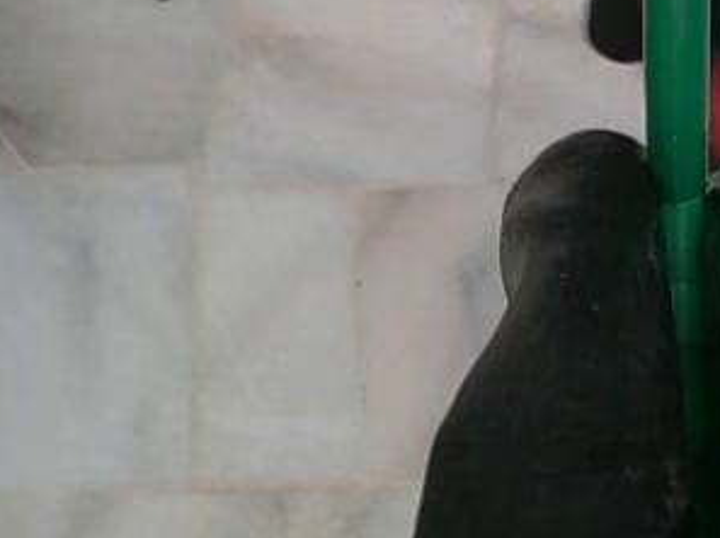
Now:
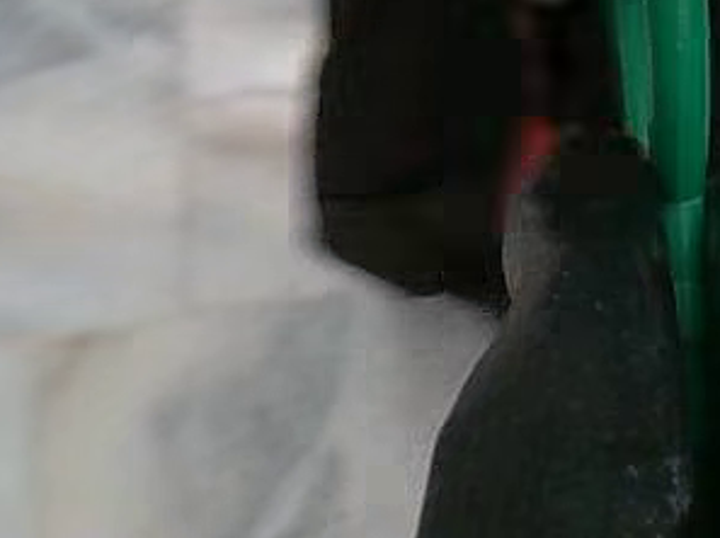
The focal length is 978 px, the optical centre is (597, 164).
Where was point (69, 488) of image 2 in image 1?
[384, 326]
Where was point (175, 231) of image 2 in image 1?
[486, 103]
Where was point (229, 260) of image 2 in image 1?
[533, 136]
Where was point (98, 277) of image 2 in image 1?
[417, 140]
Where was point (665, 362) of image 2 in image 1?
on the gripper
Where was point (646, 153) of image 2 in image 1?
on the gripper
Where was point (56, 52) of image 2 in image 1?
out of view
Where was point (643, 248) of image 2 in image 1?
on the gripper
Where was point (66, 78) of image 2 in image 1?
out of view
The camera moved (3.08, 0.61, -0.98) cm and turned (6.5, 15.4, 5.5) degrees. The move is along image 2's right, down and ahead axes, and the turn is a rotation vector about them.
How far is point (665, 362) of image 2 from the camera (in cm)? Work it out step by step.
Match in image 1: it moves with the camera, so can't triangulate
Depth by eye ≈ 6.4 cm
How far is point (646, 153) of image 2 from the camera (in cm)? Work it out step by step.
Match in image 1: it moves with the camera, so can't triangulate
Depth by eye ≈ 8.8 cm
